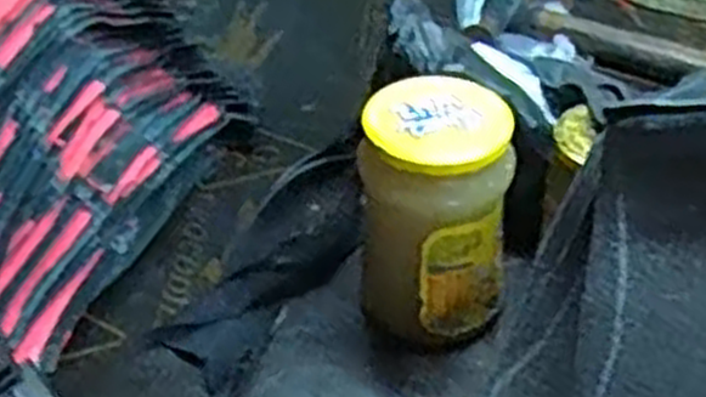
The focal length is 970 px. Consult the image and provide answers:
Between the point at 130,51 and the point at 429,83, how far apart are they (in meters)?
0.19

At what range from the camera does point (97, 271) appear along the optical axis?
1.793 feet

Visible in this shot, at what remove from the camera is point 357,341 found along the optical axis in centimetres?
55.0

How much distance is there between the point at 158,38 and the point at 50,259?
0.558 ft

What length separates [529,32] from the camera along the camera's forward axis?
2.437ft

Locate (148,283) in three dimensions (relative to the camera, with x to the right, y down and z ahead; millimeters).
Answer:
(-122, 51, 574)

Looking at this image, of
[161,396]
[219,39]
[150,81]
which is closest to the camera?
[161,396]

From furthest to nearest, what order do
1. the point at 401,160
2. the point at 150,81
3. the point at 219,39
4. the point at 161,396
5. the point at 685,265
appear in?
the point at 219,39 → the point at 150,81 → the point at 161,396 → the point at 401,160 → the point at 685,265

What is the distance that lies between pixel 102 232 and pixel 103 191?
2.5cm

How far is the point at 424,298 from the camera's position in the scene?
51.1 cm

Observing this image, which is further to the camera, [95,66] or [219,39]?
[219,39]

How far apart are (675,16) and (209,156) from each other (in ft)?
1.30

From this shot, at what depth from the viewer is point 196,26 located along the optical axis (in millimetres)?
796

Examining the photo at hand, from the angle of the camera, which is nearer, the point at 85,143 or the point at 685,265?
the point at 685,265

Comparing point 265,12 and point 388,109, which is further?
point 265,12

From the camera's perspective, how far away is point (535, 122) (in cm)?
55.5

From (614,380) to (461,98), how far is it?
160 mm

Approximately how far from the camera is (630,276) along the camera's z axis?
408 millimetres

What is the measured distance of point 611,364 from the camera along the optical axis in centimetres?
40.6

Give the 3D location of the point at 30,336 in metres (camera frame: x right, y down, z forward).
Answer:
(-0.174, 0.075, 0.515)

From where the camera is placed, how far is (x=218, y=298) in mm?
554

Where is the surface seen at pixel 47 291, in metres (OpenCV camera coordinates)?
(-0.165, 0.050, 0.515)

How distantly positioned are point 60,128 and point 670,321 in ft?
1.03
